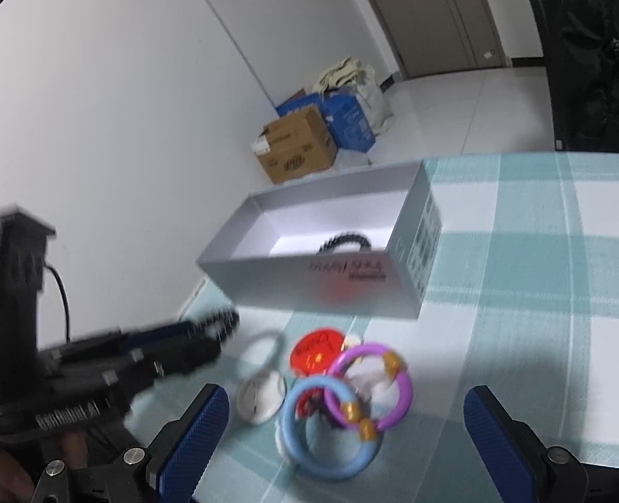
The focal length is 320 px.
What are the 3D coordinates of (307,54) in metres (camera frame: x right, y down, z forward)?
(-0.041, -1.073, 1.497)

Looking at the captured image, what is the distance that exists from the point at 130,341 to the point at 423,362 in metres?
0.19

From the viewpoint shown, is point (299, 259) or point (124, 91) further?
point (124, 91)

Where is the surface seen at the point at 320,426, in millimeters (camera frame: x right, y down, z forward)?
(5, 101, 166)

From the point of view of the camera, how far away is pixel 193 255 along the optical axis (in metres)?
1.09

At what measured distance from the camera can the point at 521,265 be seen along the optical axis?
6.97 inches

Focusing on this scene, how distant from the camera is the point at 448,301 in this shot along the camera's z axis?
188 mm

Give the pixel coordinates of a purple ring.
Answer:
(407,395)

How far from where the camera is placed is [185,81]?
100.2 centimetres

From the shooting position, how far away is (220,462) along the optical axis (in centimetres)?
17.6

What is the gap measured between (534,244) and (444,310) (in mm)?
84

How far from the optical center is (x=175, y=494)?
0.192ft

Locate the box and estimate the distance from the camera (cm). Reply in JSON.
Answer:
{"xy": [319, 282], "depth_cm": 20.4}

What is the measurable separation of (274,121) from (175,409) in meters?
1.21

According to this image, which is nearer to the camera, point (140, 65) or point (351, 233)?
point (351, 233)

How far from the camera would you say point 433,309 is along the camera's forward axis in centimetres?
18.9

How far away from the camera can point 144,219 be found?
944 millimetres

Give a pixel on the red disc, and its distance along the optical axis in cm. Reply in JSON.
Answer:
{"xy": [314, 351], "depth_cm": 20.3}

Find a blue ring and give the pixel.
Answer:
[298,450]

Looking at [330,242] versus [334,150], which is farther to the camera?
[334,150]

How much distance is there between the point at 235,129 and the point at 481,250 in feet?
3.88
